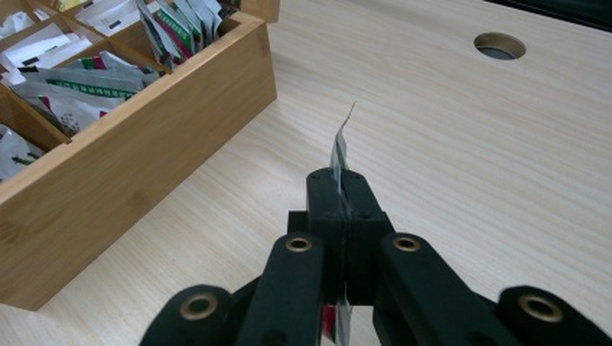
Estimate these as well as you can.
**So which is further, the box near [145, 147] or the spot at [289, 117]?**
That's the spot at [289, 117].

**Estimate the distance between the camera and the spot at [419, 254].**
Roughly 6.8 centimeters from the viewpoint.

**How far from the spot at [289, 117] is the box near [145, 147]?**
Around 12.2 centimeters, point to point.

**how far away is the spot at [468, 250] from the camera in this shot**
Depth: 20.1 centimeters.

**What is the depth value of the spot at [309, 22]?**
Its depth is about 36.6 centimeters.

